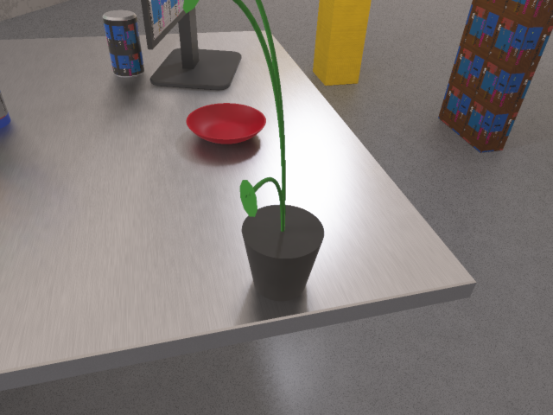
What is the distance between the camera and the bowl at (225, 123), in inches?
30.6
In three-dimensional space, how far apart are the point at (92, 181) and the bowl at (225, 123), in inches?
10.1
How far away from the viewer does the can at (123, 43) sit, in inches?
34.9
What depth would a depth sensor at the camera report for the monitor at (192, 66), in inches?
37.6
Has the point at (92, 181) got more than 10 inches of space between it and the camera? Answer yes or no.
yes
What's the spatial distance between the monitor at (192, 66) and the can at (123, 43), in inches?
5.7
depth of the point at (317, 266)
In inches, please.
20.1
Has the point at (248, 111) got more than 20 inches of space between it and the camera? Answer yes or no.
yes
